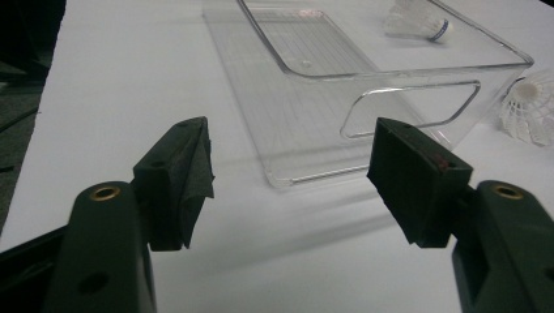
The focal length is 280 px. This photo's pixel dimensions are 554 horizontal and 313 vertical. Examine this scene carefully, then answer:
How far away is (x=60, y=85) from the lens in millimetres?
207

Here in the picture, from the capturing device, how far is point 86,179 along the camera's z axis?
15.9 cm

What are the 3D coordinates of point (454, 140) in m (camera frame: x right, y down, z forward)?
(0.129, -0.012, 0.204)

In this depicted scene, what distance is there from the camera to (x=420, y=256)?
0.156m

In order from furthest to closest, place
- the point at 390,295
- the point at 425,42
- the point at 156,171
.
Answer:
the point at 425,42 > the point at 390,295 > the point at 156,171

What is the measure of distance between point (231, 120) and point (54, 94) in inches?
5.03

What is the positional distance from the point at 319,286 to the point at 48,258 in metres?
0.110

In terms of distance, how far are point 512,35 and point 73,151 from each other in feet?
1.898

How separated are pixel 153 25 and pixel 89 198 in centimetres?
26.6

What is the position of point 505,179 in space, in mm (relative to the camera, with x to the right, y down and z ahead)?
(170, 17, 208)

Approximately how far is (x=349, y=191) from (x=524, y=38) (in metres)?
0.462

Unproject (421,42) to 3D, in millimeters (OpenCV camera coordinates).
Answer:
(184, -144, 354)

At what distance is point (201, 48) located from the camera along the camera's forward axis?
0.264 metres

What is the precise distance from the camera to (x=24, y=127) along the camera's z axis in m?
0.846

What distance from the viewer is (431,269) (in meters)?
0.152

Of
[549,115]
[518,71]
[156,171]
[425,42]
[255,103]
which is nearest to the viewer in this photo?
[156,171]

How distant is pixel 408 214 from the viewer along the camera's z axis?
8.7 centimetres

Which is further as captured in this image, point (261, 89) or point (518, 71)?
point (261, 89)

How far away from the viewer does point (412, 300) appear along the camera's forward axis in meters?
0.139

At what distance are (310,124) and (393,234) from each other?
3.26 inches

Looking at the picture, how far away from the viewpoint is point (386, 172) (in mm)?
99

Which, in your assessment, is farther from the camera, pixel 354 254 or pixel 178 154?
pixel 354 254

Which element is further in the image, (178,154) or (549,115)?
(549,115)
